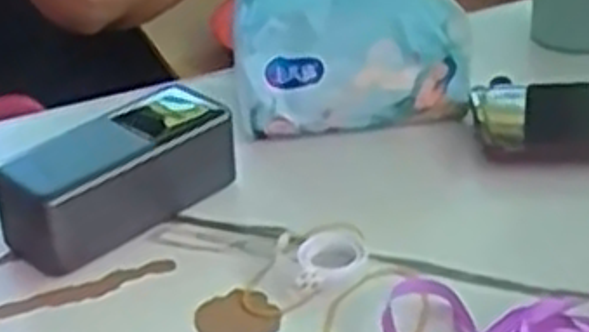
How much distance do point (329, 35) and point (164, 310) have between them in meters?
0.208

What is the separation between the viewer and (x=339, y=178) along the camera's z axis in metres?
0.668

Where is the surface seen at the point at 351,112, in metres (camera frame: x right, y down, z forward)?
(0.036, -0.034, 0.679)

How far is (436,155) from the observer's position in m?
0.666

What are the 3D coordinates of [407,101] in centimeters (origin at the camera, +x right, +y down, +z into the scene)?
(7.1, -4.0, 68.3)

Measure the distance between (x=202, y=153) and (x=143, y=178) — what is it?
0.129 feet

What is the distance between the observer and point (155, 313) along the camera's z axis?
0.547 m

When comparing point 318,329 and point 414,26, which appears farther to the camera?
point 414,26

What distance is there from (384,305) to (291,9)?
210 millimetres

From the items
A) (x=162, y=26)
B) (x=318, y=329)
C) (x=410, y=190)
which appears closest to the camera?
(x=318, y=329)

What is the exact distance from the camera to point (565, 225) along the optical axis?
24.54 inches

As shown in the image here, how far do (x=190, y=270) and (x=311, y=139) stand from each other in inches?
5.84

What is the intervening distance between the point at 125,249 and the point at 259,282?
8.1 cm

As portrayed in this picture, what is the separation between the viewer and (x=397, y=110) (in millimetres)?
685

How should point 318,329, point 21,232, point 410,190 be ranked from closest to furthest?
point 318,329, point 21,232, point 410,190

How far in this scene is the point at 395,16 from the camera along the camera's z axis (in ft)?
2.181

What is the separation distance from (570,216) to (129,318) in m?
0.260

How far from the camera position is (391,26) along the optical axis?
66.5 centimetres

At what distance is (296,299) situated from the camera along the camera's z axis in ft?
1.788

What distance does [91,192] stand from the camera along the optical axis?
567 mm

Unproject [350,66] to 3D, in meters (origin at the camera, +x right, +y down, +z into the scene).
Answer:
(0.034, -0.061, 0.669)

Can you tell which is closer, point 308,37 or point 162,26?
point 308,37

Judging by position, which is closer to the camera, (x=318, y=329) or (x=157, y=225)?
(x=318, y=329)
